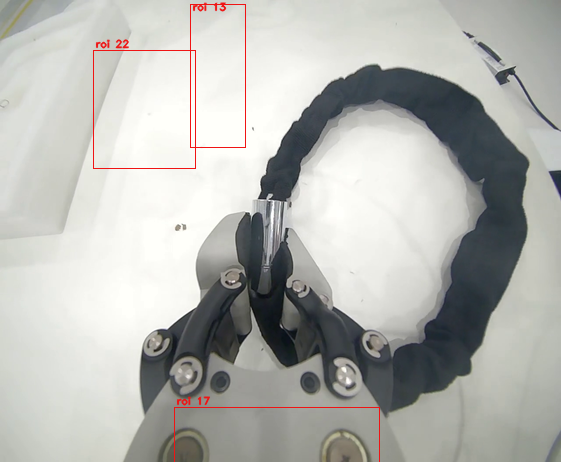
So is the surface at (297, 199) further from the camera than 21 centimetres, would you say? no
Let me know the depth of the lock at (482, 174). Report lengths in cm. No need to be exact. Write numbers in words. fourteen centimetres
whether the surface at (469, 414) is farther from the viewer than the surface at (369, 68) no
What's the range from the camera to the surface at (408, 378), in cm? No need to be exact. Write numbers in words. ten centimetres
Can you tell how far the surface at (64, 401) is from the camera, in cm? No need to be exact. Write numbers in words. thirteen centimetres
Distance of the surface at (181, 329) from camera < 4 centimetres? no
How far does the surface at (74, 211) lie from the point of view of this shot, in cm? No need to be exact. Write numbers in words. eighteen centimetres
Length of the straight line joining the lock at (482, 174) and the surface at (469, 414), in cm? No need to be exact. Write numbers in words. fifteen centimetres
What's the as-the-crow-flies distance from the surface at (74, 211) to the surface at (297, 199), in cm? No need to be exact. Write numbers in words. twenty centimetres
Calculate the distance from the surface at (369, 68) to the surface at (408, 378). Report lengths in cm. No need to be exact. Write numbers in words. twenty-one centimetres
